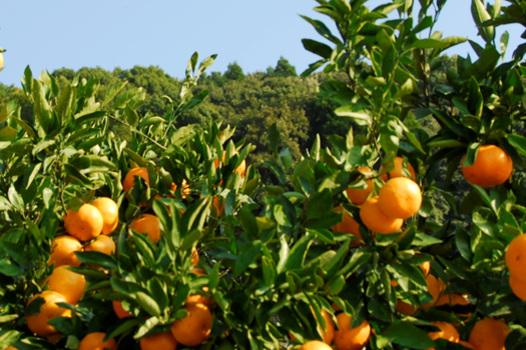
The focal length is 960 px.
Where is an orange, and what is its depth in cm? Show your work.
Position in the image: (489, 167)
Edge pixels: (465, 177), (510, 158)
Apparent size = √((510 − 465)² + (177 − 158)²) = 49 px
Physical size ≈ 6.8 cm
Distance = focal length × physical size / apparent size = 960 × 6.8 / 49 = 133.2 cm
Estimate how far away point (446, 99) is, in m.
1.429
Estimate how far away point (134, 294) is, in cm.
120.7
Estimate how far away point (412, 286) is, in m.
1.293
